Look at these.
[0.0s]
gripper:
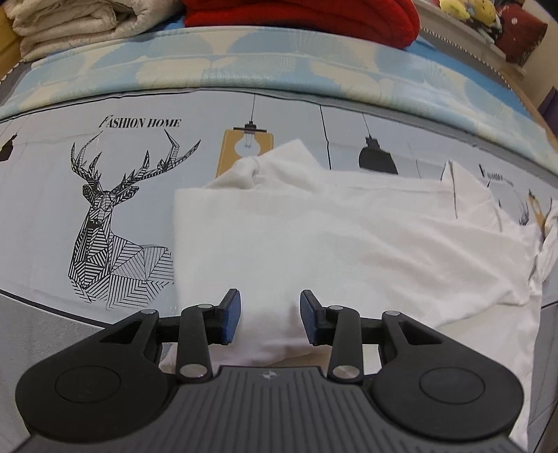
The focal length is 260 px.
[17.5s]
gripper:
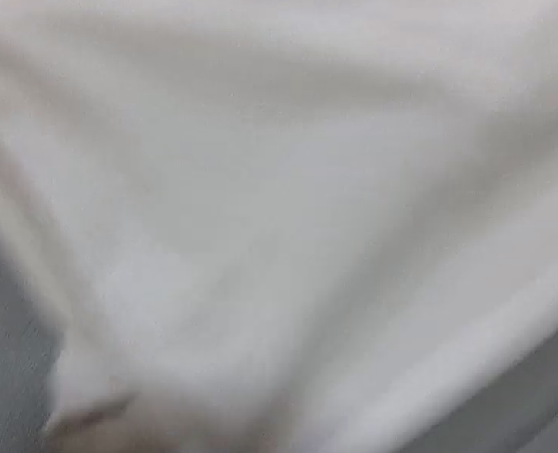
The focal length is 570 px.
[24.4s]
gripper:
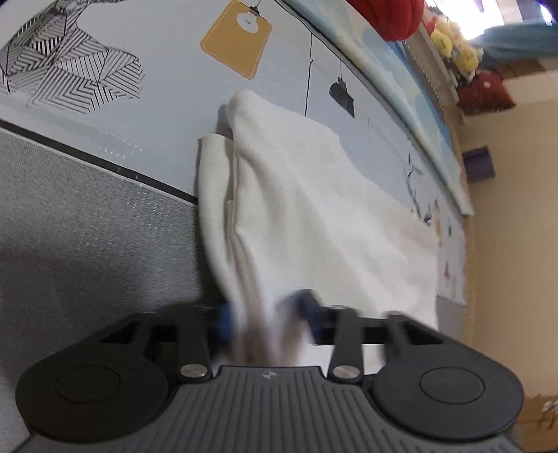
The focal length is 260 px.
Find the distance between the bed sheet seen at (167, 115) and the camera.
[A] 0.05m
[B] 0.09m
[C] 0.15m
[C] 0.15m
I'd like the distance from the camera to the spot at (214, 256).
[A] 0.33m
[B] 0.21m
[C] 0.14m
[C] 0.14m
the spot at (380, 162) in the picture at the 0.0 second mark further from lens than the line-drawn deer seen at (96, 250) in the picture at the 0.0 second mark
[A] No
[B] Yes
[B] Yes
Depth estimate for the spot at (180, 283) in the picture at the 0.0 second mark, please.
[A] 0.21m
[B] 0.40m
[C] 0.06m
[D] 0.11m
[A] 0.21m
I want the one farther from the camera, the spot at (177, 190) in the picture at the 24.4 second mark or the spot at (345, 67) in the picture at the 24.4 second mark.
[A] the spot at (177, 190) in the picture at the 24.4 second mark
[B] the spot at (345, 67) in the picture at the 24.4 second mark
[B] the spot at (345, 67) in the picture at the 24.4 second mark
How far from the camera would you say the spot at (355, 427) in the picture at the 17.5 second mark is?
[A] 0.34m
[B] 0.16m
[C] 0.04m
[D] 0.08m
[B] 0.16m
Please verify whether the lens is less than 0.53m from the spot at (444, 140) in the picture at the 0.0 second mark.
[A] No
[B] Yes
[B] Yes
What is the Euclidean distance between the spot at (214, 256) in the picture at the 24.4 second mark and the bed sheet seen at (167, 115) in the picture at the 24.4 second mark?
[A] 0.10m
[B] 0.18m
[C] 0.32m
[A] 0.10m
